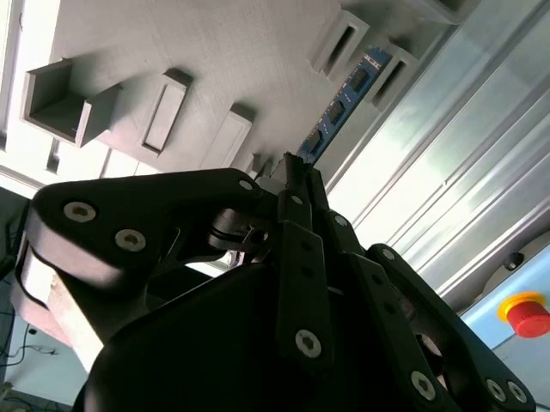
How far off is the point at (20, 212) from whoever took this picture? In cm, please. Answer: approximately 131.4 cm
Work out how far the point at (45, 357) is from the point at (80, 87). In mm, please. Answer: approximately 1913 mm
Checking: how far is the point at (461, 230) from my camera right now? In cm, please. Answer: approximately 28.8 cm
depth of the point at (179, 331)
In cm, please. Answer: approximately 6.4 cm
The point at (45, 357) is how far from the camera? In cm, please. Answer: approximately 164.4 cm
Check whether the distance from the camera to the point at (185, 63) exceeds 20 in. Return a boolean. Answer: false
